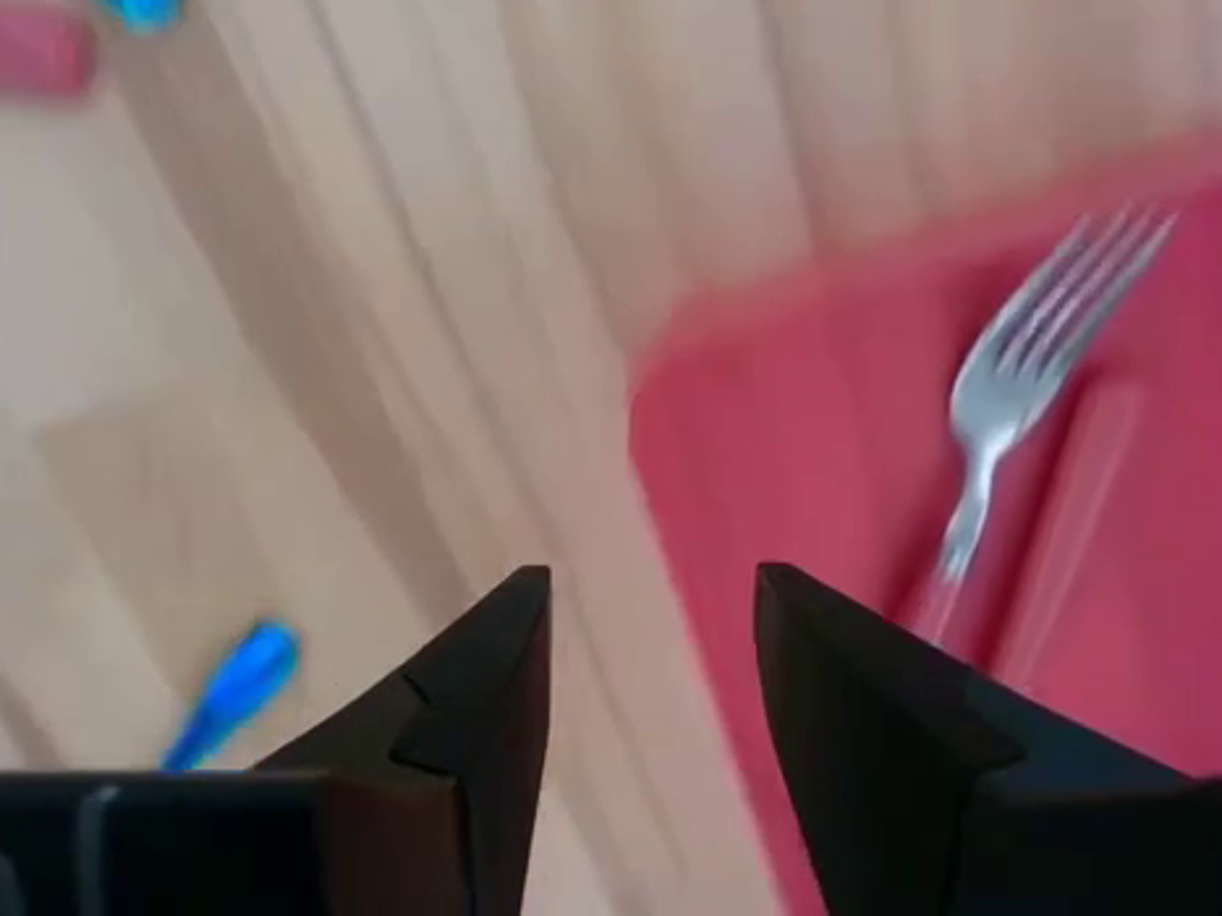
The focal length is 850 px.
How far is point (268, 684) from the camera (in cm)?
24.0
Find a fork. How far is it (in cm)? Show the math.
Position in the image: (1013, 391)
Endpoints: (958, 374), (1040, 420)
Span in pixels = sqrt((1040 - 958)**2 + (420 - 374)**2) = 94 px
Physical span ~ 2.5 cm
Distance = focal length * physical span / span in pixels = 850 * 2.5 / 94 = 22.6 cm
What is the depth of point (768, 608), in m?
0.102
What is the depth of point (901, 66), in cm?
19.5
